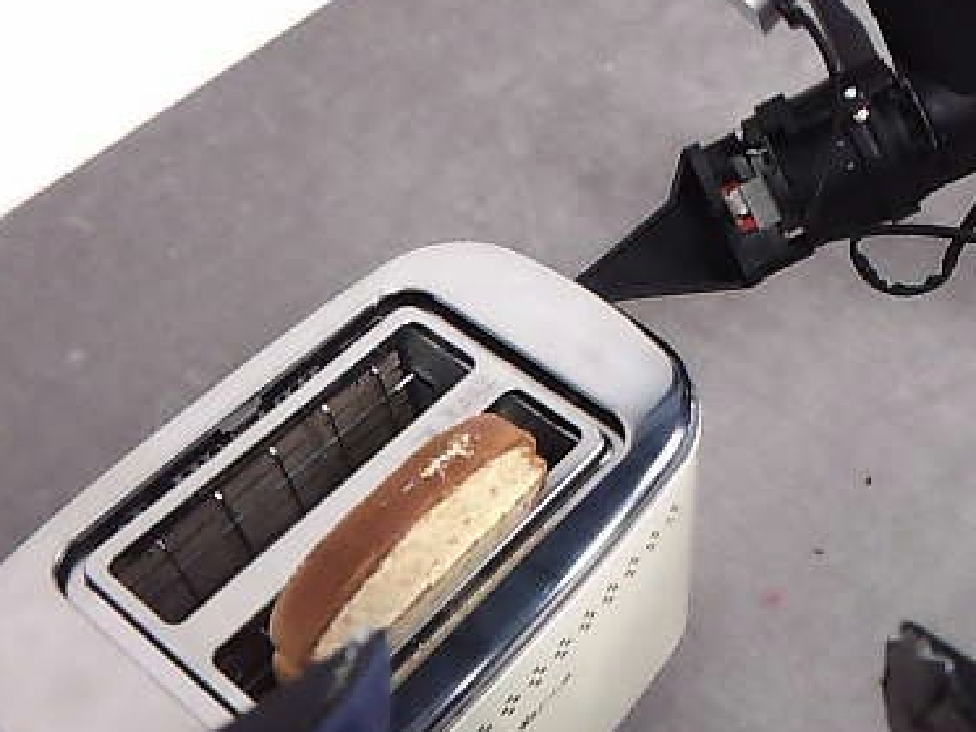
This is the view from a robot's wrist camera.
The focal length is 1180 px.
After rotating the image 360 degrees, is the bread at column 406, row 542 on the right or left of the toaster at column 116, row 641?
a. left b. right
b.

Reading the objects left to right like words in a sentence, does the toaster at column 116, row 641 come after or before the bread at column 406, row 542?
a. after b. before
b.

